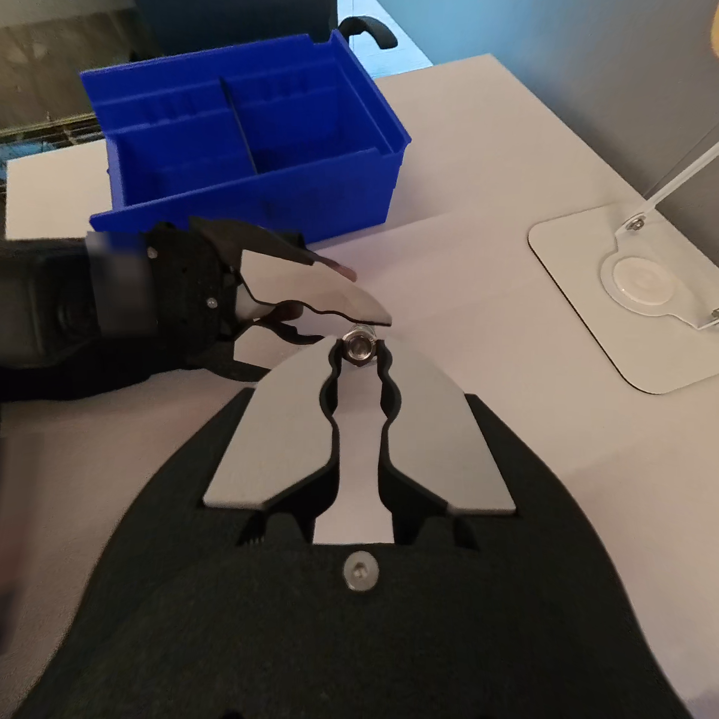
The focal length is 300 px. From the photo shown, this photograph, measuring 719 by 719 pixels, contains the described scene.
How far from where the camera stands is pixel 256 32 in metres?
0.757

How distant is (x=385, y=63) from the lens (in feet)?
2.250

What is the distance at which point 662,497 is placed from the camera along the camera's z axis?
0.254 meters

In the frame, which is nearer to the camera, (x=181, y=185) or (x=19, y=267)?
(x=19, y=267)

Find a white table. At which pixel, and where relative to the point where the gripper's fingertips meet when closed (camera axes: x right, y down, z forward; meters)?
[467, 194], offset (0.139, -0.201, 0.245)

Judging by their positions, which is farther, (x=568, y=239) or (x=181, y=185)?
(x=181, y=185)

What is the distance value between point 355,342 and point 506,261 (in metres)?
0.287

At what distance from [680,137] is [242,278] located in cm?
52.5

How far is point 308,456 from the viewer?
7.2cm

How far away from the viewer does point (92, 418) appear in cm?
27.3

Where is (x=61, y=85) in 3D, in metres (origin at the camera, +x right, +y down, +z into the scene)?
(-0.853, -0.783, 0.863)

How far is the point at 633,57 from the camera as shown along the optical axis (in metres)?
0.369

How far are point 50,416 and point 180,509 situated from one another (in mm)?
326

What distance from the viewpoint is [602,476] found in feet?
0.851

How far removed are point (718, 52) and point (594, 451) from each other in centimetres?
35.4

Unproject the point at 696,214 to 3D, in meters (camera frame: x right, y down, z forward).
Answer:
(0.404, -0.174, 0.361)

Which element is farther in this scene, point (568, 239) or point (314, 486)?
point (568, 239)

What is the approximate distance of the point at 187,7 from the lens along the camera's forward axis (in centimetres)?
68.7
